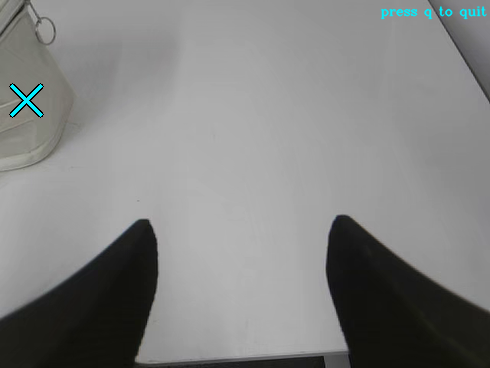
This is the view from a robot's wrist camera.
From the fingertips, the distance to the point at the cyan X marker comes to 38cm.
